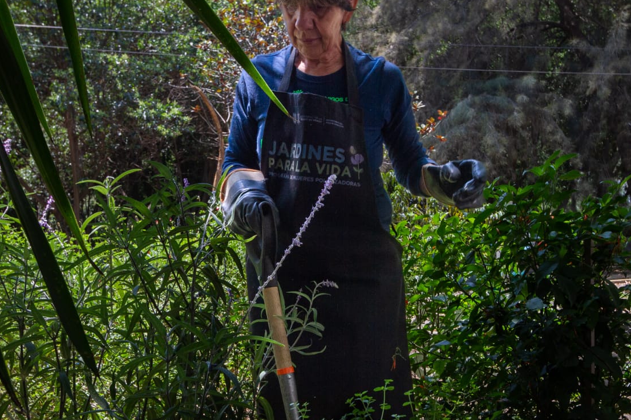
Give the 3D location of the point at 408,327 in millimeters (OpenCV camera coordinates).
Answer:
(329, 420, 2639)

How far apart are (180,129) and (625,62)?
11311mm

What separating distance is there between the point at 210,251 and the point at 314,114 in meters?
0.57

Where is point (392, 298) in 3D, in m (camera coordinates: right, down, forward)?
(0.21, 0.24, 2.03)

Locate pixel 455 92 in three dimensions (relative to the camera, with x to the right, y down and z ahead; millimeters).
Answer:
(3741, -3141, 19823)

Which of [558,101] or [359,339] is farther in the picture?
[558,101]

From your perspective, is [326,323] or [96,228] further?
[326,323]

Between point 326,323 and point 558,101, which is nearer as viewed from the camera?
point 326,323

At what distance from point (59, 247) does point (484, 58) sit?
18922 millimetres

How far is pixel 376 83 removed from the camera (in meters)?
2.10

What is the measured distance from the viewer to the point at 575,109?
64.4 ft

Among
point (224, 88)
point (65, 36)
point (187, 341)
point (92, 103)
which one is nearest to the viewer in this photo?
point (65, 36)

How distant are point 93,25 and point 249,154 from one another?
15.3 meters

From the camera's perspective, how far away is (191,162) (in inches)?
826

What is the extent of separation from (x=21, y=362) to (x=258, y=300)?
567mm

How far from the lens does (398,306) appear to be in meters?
2.06

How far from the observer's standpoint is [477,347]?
2.08 meters

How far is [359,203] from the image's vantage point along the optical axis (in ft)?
6.54

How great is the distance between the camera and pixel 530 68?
66.8ft

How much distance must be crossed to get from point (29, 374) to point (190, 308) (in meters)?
0.59

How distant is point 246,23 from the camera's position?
31.8 feet

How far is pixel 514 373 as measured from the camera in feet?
6.85

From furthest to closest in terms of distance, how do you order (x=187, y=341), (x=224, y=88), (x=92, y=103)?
(x=92, y=103)
(x=224, y=88)
(x=187, y=341)
